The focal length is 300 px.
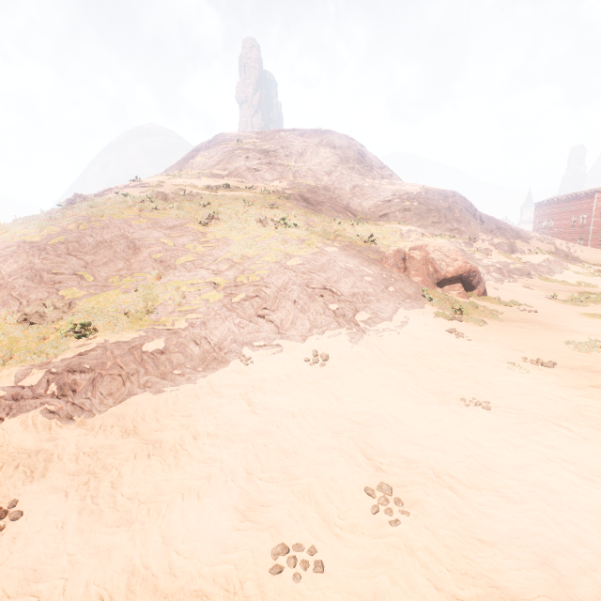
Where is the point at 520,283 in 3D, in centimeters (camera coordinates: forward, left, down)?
(2100, -1539, -121)

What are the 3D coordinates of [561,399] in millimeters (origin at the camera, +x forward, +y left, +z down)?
(6699, -5809, 2209)

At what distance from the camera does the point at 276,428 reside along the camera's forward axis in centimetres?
591

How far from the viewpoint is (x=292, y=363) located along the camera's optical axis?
842 cm

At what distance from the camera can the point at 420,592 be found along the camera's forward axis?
3127 mm

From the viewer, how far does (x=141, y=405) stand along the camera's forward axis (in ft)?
21.9

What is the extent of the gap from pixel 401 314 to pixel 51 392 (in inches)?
422

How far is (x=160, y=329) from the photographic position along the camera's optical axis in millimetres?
8297

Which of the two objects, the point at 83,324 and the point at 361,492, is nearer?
the point at 361,492

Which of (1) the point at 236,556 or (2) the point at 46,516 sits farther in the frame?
(2) the point at 46,516

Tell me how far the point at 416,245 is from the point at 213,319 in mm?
12082

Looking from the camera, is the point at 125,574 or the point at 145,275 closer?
the point at 125,574

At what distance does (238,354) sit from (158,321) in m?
2.46

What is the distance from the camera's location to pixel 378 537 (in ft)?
12.2

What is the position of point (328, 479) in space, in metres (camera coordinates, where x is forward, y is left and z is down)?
(4.64, -0.43, 2.76)

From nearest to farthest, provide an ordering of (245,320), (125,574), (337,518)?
(125,574) < (337,518) < (245,320)

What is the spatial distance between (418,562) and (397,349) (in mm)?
6360

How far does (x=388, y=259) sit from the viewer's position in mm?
15133

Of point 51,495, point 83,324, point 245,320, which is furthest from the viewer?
point 245,320

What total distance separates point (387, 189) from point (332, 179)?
6.97 m

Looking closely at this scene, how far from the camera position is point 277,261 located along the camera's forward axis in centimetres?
1205

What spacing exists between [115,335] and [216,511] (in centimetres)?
551

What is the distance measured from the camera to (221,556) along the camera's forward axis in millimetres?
3520
